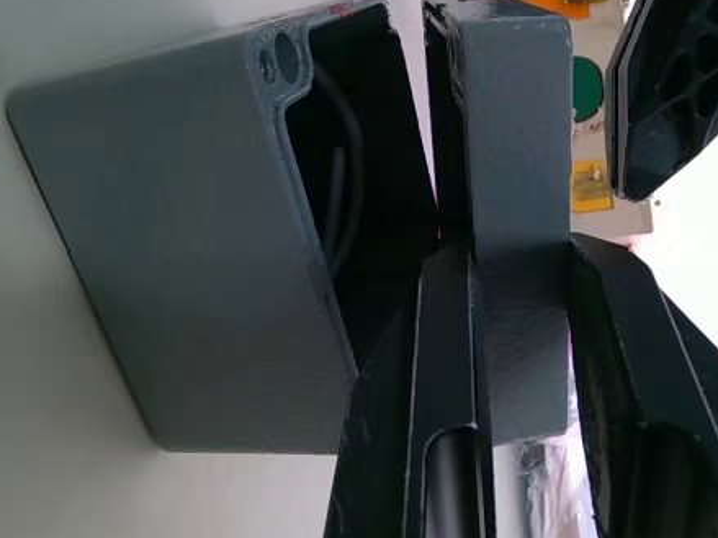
Give the depth of the lid located at (509,195) relative to the camera. Report lengths in mm.
About 92 mm from the camera.
What's the length of the vector from the box located at (182,259) to the lid located at (509,195) (mm)?
~51 mm
Which has the lower depth value, point (265,102) or point (691,116)?
The closer one is point (265,102).
